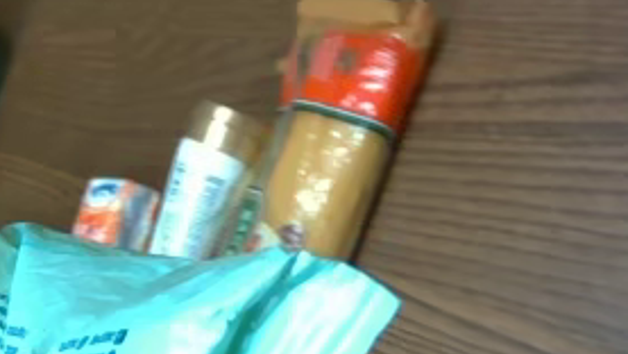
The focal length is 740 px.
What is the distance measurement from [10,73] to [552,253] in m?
0.52

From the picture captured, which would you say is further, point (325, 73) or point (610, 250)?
point (325, 73)

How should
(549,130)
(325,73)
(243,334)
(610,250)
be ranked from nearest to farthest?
1. (243,334)
2. (610,250)
3. (549,130)
4. (325,73)

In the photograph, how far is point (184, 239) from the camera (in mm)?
427

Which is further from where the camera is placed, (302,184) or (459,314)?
(302,184)

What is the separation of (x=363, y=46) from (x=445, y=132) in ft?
0.20

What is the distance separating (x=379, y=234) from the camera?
15.80 inches

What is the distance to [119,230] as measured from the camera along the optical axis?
47.4 centimetres

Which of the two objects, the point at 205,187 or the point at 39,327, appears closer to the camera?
the point at 39,327

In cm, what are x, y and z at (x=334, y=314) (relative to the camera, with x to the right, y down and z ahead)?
(0.2, 1.5, 7.9)

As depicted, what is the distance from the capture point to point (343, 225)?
0.39m

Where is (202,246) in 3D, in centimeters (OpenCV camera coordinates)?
(-6.5, 4.0, 42.5)

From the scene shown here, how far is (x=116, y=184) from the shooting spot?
0.49 metres

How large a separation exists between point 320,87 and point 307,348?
0.34 metres

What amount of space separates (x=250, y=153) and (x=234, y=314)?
355mm

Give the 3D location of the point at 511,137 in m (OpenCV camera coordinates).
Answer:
(0.093, -0.018, 0.383)

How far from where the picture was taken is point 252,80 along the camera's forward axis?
0.49 metres

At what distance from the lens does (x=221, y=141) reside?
433mm

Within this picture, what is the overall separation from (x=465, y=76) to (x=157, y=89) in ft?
0.77

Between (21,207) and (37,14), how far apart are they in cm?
19.6

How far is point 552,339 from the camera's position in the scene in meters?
0.34

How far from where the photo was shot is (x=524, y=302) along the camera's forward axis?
350mm

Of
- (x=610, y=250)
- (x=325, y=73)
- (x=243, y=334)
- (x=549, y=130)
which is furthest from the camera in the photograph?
(x=325, y=73)
